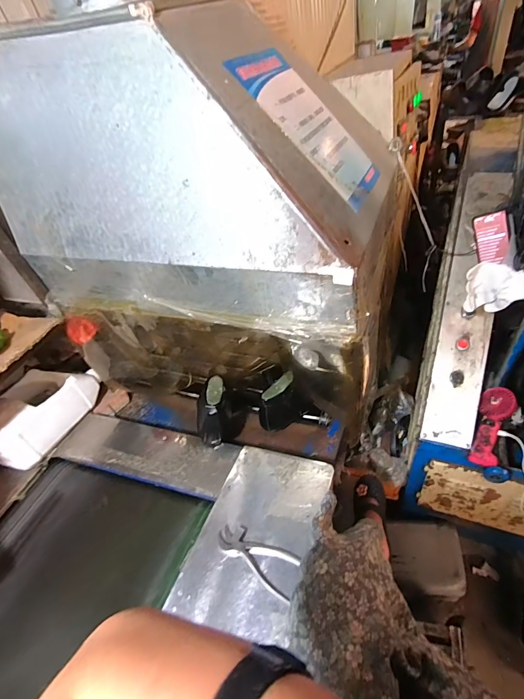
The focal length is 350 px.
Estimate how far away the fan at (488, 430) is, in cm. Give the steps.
Opposite edges: (503, 387), (483, 467)
Physical size ~ 21.5 cm
Size in the image = sqrt((503 - 483)**2 + (467 - 387)**2) = 82 px
Depth = focal length * physical size / size in the image = 350 * 21.5 / 82 = 91.8 cm
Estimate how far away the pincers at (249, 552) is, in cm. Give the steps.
Opposite edges: (219, 545), (289, 598)
Physical size ~ 16.4 cm
Size in the image = sqrt((289 - 219)**2 + (598 - 545)**2) = 88 px
Depth = focal length * physical size / size in the image = 350 * 16.4 / 88 = 65.2 cm
